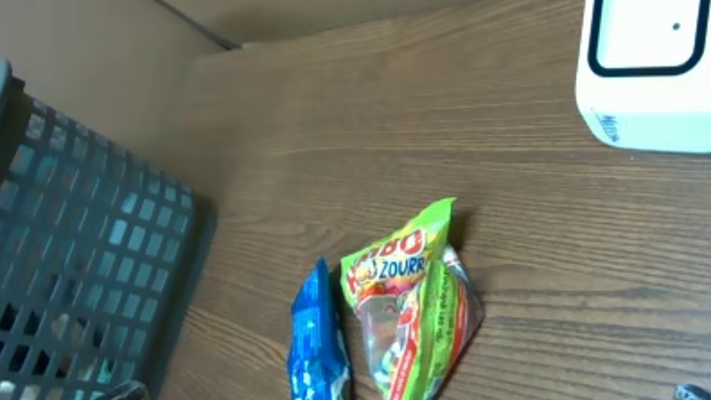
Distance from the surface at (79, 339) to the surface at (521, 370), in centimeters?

47.0 cm

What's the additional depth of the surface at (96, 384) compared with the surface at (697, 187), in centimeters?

29.6 cm

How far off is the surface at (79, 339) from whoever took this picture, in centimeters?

63.4 cm

